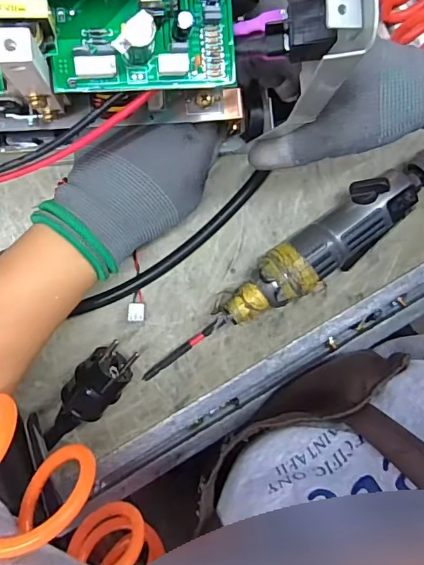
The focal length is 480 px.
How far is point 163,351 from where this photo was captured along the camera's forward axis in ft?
1.31

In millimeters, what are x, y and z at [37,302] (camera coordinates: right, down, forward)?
(-98, 11, 267)

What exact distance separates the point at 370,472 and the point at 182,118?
22.7cm

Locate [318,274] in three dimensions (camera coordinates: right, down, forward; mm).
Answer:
(80, -7, 367)

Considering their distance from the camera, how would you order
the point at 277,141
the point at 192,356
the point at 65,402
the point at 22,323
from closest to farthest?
1. the point at 22,323
2. the point at 277,141
3. the point at 65,402
4. the point at 192,356

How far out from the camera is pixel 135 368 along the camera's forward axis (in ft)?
1.31

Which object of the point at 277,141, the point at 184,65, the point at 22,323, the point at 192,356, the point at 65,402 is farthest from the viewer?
the point at 192,356

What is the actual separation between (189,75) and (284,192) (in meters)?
0.22

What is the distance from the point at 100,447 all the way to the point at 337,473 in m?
0.21

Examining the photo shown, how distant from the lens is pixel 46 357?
38.9 cm

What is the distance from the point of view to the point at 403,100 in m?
0.26

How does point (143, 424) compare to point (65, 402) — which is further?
point (143, 424)

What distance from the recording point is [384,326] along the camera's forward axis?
433 millimetres

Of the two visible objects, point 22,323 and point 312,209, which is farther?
point 312,209

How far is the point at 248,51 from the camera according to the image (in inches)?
7.79

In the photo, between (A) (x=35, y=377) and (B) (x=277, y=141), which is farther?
(A) (x=35, y=377)

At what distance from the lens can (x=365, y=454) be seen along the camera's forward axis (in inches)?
10.92

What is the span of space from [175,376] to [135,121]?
21.7 centimetres

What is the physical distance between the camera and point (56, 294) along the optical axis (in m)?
0.27

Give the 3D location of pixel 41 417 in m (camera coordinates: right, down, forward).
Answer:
(-0.138, 0.107, 0.391)

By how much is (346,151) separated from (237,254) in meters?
0.14

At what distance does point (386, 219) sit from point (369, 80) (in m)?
0.14

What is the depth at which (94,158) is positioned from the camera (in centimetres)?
28.2
